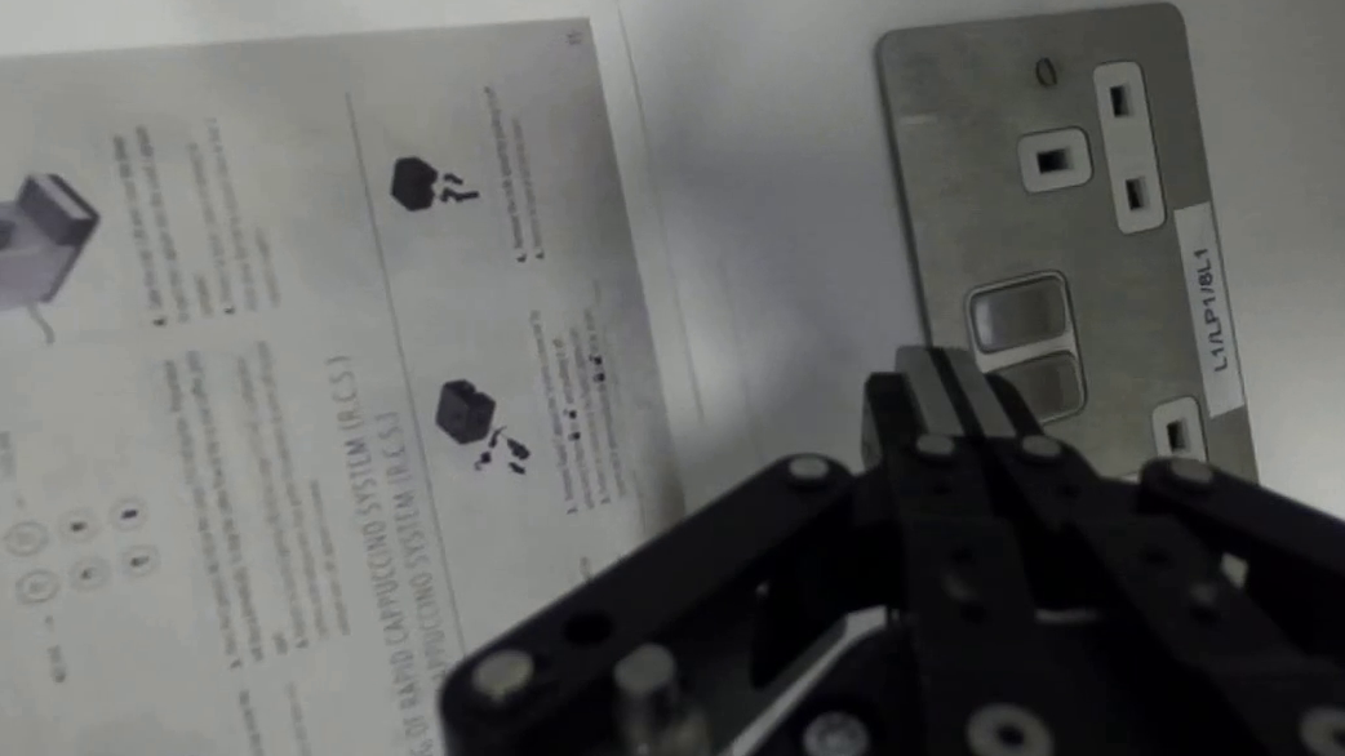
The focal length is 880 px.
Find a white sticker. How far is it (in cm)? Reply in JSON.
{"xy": [1197, 230], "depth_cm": 21.6}
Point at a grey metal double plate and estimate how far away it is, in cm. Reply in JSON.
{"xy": [1042, 116], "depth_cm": 20.0}
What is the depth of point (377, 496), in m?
0.15
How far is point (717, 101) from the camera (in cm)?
17.3
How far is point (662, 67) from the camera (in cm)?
17.0
